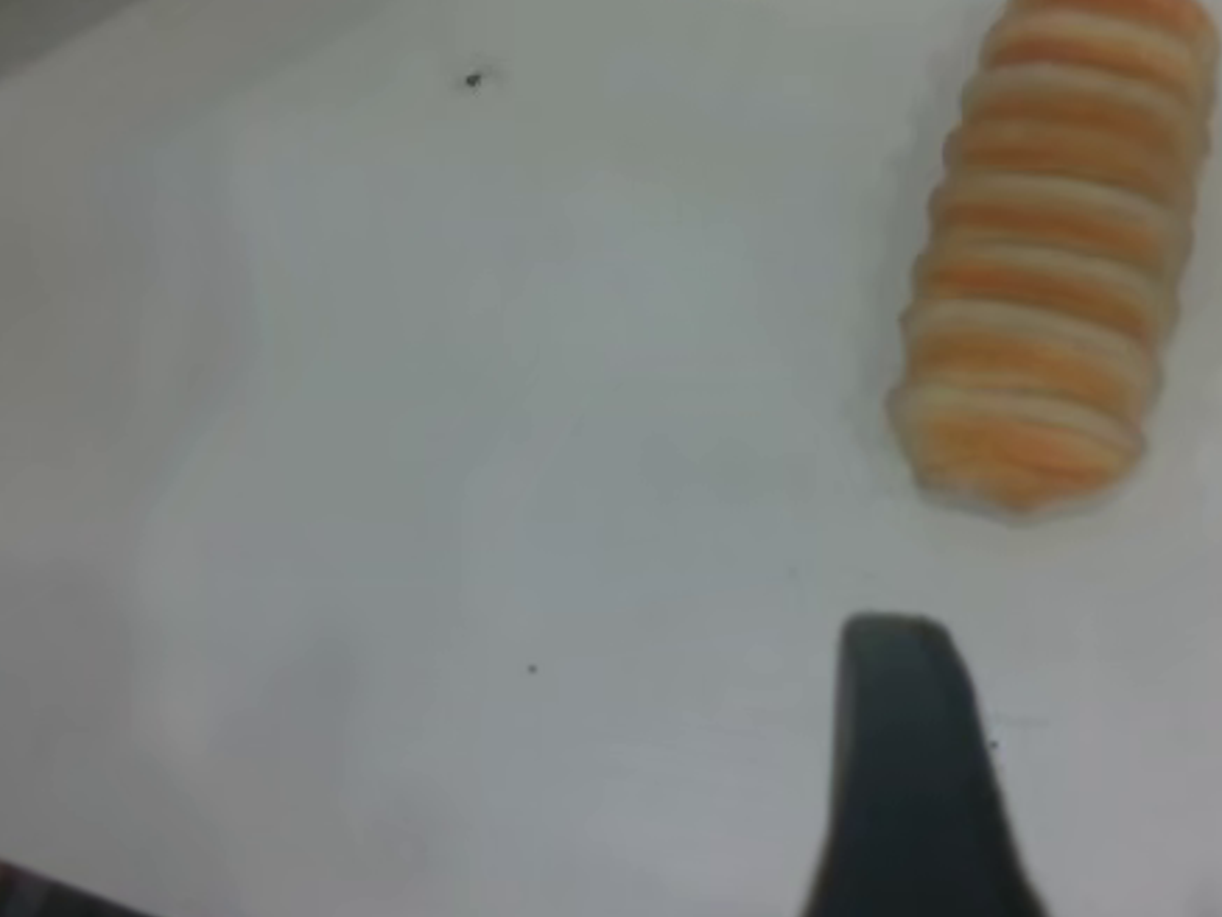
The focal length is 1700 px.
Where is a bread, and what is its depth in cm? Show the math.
Position in the image: (1047, 272)
Edge pixels: (929, 207), (1183, 264)
Size in the image = √((1183 - 929)² + (264 - 207)²) = 260 px
Real size ≈ 6.4 cm
Depth = focal length · real size / size in the image = 1700 · 6.4 / 260 = 41.8 cm
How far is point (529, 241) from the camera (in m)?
0.489
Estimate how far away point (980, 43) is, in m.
0.488
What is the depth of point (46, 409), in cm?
49.5
